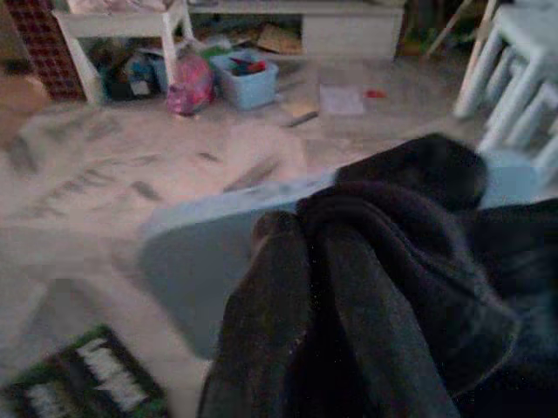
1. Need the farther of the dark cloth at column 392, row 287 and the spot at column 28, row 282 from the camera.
The spot at column 28, row 282
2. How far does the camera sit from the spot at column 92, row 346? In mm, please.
703 mm
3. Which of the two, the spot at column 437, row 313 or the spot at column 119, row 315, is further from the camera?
The spot at column 119, row 315
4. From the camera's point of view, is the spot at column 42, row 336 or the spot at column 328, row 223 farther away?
The spot at column 42, row 336
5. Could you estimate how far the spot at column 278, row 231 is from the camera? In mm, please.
79 mm
